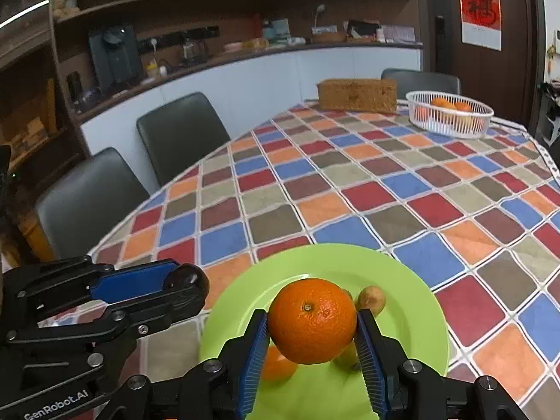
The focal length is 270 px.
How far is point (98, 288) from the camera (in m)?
0.11
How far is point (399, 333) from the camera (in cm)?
21.7
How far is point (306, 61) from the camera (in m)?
1.58
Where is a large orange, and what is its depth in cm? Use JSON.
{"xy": [312, 320], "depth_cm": 10.4}
